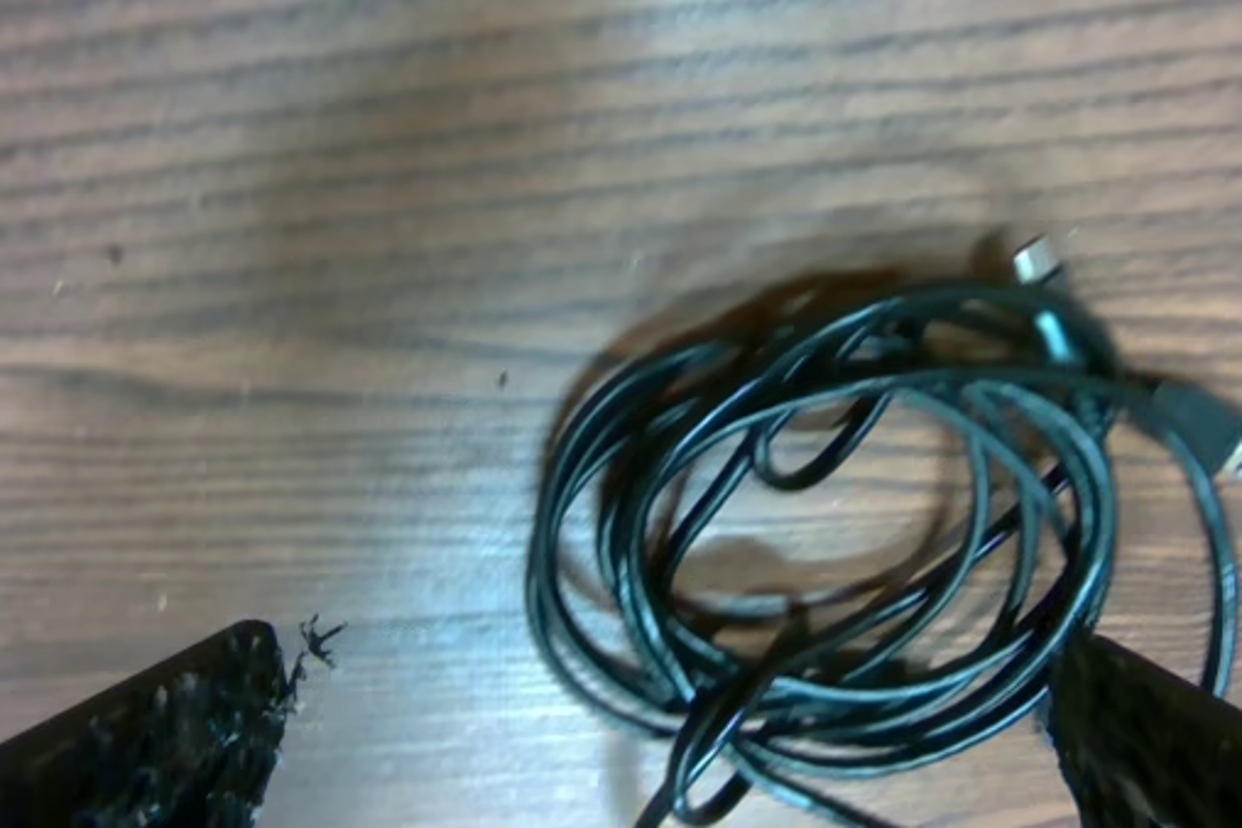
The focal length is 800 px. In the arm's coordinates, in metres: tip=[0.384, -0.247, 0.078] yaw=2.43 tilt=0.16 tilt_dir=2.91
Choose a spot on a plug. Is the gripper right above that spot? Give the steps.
Plug: pixel (1233, 449)
Going straight down, the gripper lands at: (623, 409)
Gap right in the image ≈ 0.144 m
Gap up in the image ≈ -0.015 m
Image right, in the arm's axes = (cos(yaw), sin(yaw)) = (cos(2.43), sin(2.43)) = (-0.757, 0.653)
Image up, in the arm's axes = (-sin(yaw), cos(yaw)) = (-0.653, -0.757)
Move = gap right × image right + gap up × image up = 0.144 × (-0.757, 0.653) + (-0.015) × (-0.653, -0.757) = (-0.099, 0.105) m
Goal = tip + move = (0.384, -0.247) + (-0.099, 0.105) = (0.285, -0.142) m
Distance to move = √((-0.099)² + 0.105²) = 0.144 m
Lined up (within 0.02 m)? 0.144 ≥ 0.02, so no
